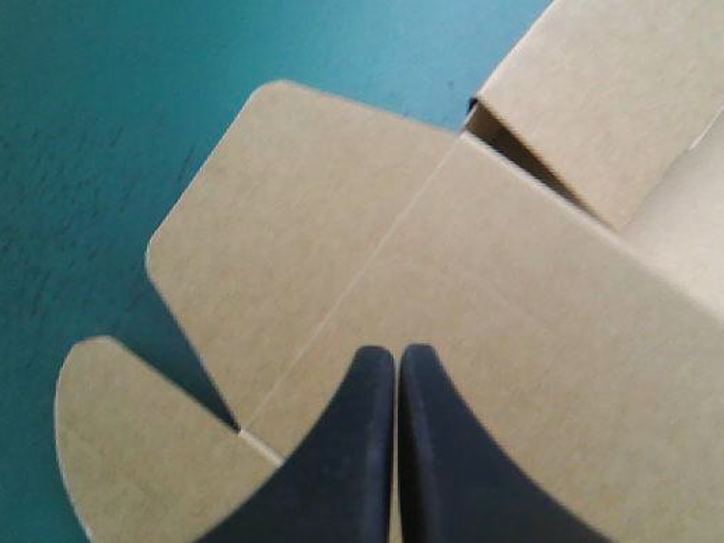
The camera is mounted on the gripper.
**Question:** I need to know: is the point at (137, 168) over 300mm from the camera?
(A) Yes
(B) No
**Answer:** A

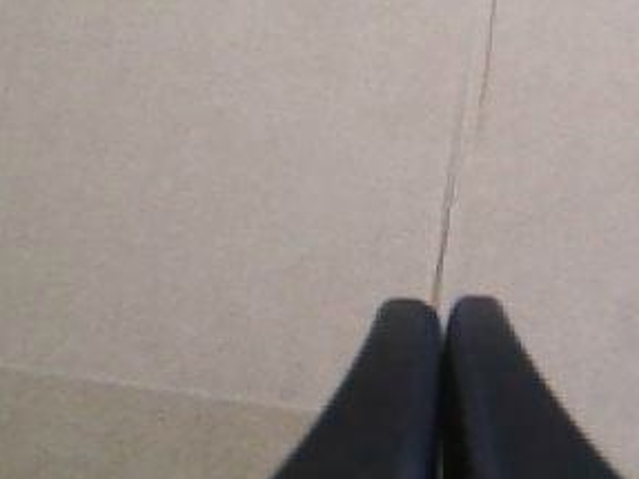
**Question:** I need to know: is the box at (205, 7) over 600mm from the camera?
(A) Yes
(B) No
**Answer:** B

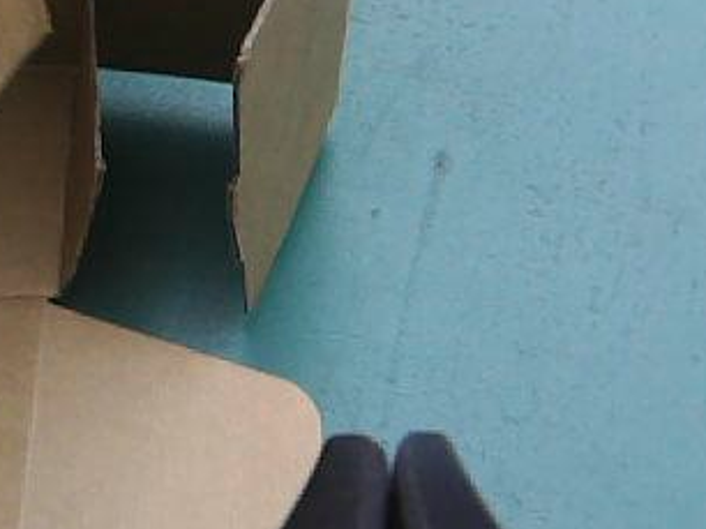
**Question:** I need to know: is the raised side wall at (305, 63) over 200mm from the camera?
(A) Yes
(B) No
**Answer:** A

